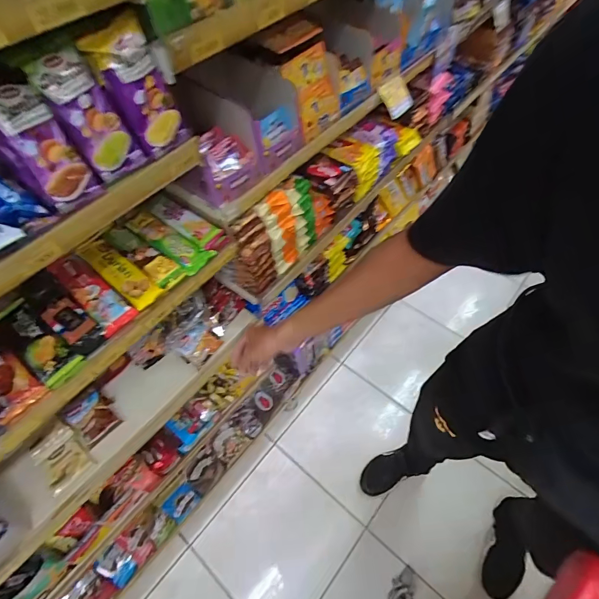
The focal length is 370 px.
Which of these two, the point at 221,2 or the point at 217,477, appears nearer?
the point at 221,2

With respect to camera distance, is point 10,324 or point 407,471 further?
point 407,471

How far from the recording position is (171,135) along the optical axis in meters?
0.492

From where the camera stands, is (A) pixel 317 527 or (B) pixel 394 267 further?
(A) pixel 317 527

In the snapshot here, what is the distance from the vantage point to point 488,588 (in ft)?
3.337

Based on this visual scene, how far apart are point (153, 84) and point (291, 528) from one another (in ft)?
3.934

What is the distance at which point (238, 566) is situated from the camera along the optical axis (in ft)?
3.645

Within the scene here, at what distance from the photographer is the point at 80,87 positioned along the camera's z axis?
0.407m

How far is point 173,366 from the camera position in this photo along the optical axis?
33.04 inches

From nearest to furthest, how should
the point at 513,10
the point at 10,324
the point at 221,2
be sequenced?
the point at 221,2 → the point at 10,324 → the point at 513,10

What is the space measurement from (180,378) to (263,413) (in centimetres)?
45.3

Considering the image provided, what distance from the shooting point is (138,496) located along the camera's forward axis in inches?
35.71

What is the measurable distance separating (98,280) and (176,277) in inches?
5.20

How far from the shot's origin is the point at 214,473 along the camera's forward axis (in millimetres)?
1088

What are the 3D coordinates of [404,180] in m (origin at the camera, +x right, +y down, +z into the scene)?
(0.348, -0.397, 1.214)

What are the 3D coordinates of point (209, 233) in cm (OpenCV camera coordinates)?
(-15.9, -11.7, 65.5)

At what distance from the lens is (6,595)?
72.0 cm

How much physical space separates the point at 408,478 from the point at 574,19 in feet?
3.905

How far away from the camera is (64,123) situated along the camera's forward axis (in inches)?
16.76

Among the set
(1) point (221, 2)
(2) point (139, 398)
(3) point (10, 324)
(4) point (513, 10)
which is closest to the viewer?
(1) point (221, 2)

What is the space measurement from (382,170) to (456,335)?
2.768 feet

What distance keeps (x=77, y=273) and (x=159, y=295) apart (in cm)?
16.5

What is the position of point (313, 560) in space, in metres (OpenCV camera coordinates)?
(0.042, 0.768, 1.104)
